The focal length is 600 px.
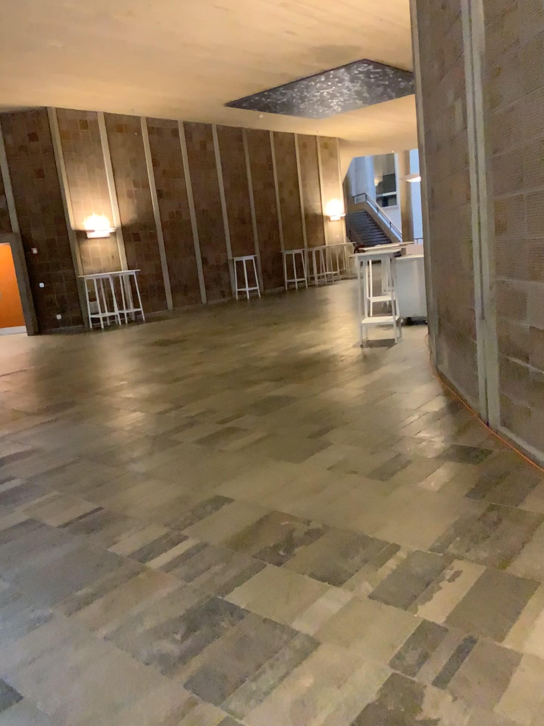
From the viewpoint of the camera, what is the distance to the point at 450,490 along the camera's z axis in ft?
10.8

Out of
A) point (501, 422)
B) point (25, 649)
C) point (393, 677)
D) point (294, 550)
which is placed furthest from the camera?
point (501, 422)

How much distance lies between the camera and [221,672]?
6.84 ft

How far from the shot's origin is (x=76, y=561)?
116 inches

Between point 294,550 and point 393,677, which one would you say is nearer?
point 393,677

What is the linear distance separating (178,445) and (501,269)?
2.59 meters

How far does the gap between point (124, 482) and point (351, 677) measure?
90.0 inches

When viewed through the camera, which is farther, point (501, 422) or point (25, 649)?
point (501, 422)

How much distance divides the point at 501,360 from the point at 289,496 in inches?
66.8

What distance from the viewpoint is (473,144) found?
3729mm

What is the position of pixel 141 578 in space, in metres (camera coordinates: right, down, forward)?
(-0.59, 1.02, 2.73)

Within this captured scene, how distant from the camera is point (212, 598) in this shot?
252cm

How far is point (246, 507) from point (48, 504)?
1266 millimetres

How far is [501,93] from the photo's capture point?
341cm

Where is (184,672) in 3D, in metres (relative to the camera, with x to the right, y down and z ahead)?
(-0.30, 1.11, 2.11)

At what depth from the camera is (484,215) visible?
3756 millimetres

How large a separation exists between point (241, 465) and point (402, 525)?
1.36 m

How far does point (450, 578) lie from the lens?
2.48m

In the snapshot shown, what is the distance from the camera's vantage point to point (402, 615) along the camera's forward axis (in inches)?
89.9

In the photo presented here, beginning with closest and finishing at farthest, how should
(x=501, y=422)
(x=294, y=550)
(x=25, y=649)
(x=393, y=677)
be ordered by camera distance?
(x=393, y=677) → (x=25, y=649) → (x=294, y=550) → (x=501, y=422)

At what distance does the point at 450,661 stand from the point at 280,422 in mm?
2934

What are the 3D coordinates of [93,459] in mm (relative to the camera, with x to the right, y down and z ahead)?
(-1302, 766, 4406)
